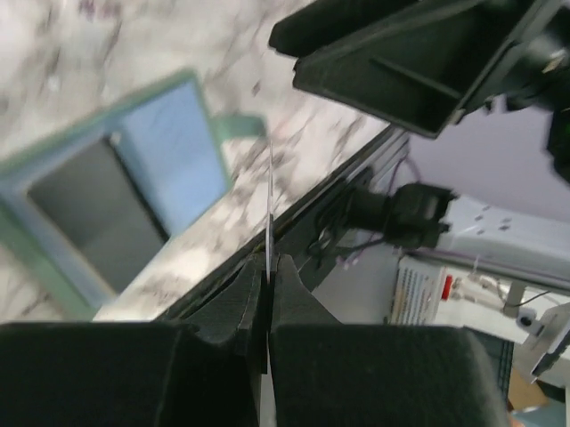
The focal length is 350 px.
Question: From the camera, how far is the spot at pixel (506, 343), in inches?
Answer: 96.0

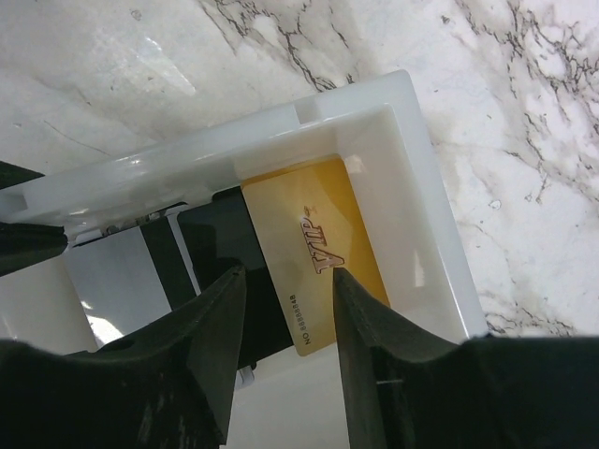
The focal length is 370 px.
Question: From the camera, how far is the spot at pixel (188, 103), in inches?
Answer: 7.0

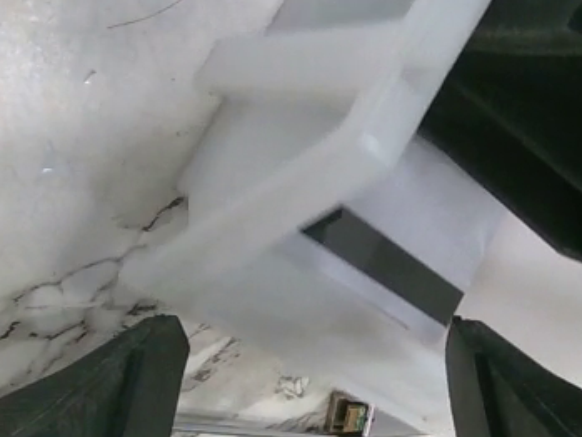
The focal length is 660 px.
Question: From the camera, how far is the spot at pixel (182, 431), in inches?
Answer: 7.3

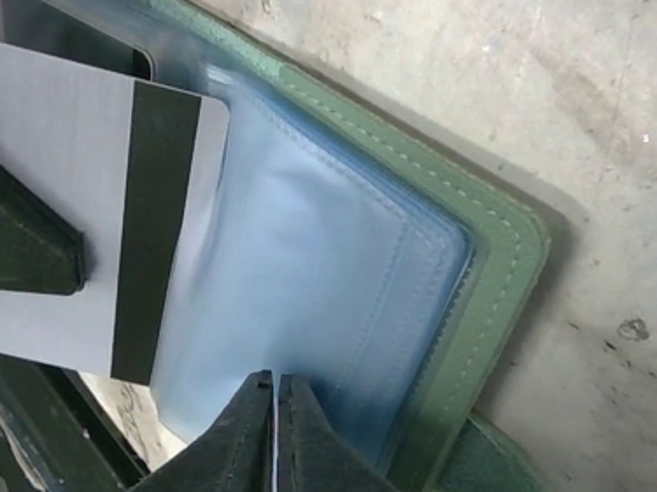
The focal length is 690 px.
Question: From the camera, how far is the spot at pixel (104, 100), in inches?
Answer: 5.2

